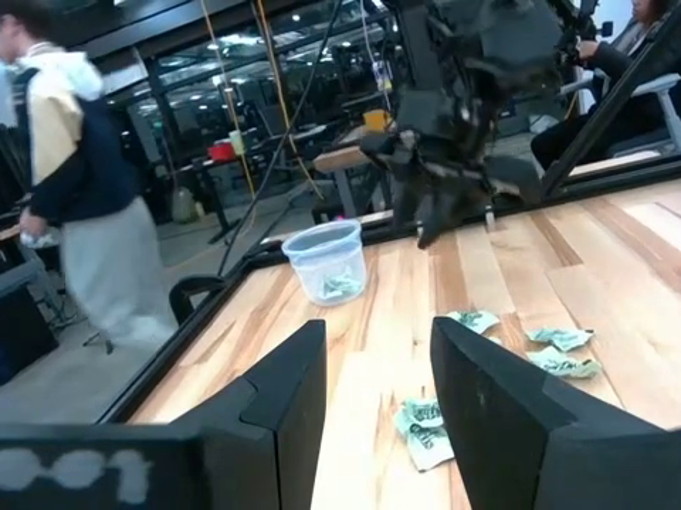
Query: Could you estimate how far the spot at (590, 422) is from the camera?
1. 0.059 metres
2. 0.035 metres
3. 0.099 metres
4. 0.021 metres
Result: 1. 0.059 metres
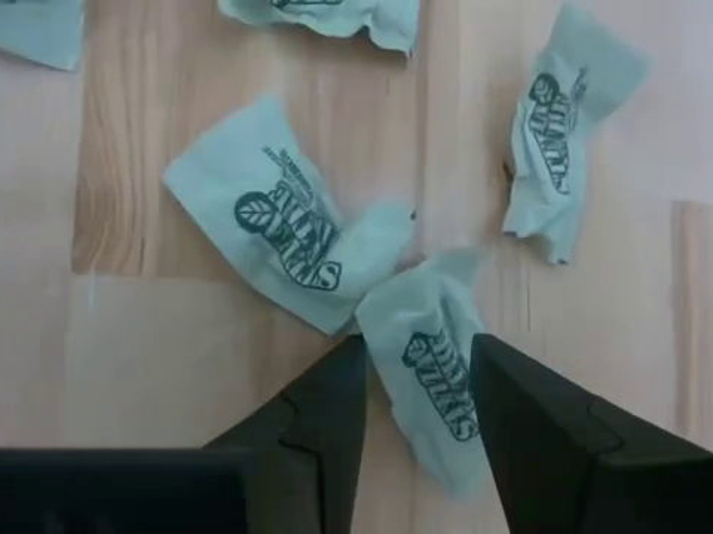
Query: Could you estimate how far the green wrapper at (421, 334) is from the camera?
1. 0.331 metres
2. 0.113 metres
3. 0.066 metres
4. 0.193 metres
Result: 2. 0.113 metres
